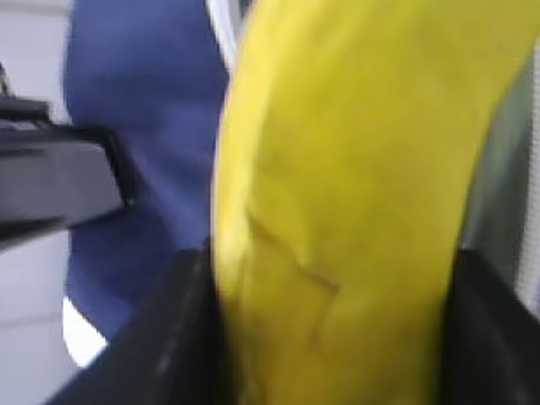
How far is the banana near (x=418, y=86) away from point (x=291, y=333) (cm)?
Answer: 3.1 centimetres
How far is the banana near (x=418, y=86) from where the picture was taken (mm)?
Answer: 93 millimetres
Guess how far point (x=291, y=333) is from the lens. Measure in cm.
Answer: 9.8 centimetres
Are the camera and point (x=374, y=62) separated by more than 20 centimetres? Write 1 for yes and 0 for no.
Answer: 0
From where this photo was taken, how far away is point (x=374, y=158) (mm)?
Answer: 94 millimetres
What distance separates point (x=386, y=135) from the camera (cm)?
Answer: 9.4 centimetres
